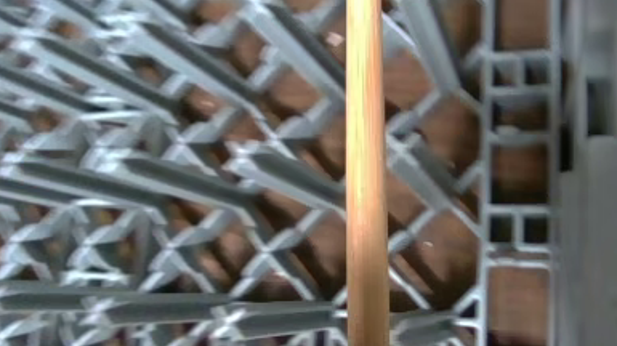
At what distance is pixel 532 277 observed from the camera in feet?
0.664

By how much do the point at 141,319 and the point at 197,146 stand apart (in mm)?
102

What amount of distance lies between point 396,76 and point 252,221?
0.323 ft

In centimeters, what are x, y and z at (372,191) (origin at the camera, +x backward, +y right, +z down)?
(-9.2, 1.2, 0.3)

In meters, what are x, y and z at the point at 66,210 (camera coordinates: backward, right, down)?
(-0.301, -0.133, 0.022)

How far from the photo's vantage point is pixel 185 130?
11.04 inches

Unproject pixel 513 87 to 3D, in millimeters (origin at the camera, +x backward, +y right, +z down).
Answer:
(-215, 86, -36)

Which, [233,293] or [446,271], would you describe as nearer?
[446,271]

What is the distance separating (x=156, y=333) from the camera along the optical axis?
0.837 feet

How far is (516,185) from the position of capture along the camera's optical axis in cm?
21.1

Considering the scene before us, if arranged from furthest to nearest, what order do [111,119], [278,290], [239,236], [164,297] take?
[111,119]
[239,236]
[278,290]
[164,297]

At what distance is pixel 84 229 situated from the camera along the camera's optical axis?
0.291 m

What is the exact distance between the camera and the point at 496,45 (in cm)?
22.8

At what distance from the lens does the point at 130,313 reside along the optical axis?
0.616ft

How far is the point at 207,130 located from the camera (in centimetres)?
27.1

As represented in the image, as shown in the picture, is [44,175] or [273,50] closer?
[44,175]

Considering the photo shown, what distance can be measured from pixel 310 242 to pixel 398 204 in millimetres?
48

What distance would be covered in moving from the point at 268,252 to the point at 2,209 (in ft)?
0.605

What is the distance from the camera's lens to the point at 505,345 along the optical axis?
201mm

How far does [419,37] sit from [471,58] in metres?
0.054

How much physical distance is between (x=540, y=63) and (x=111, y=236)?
0.226 m

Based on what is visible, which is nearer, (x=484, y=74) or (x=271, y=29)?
(x=271, y=29)

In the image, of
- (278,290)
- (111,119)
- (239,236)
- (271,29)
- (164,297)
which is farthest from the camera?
(111,119)
